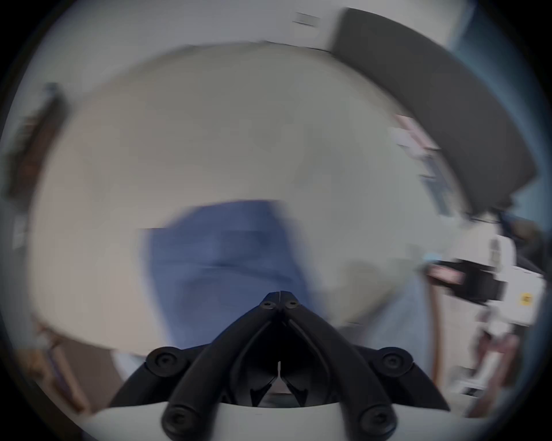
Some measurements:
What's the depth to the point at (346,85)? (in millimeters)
About 452 mm
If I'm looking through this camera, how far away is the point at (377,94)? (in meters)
About 0.438 m
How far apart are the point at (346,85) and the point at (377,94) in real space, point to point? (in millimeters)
About 134 mm
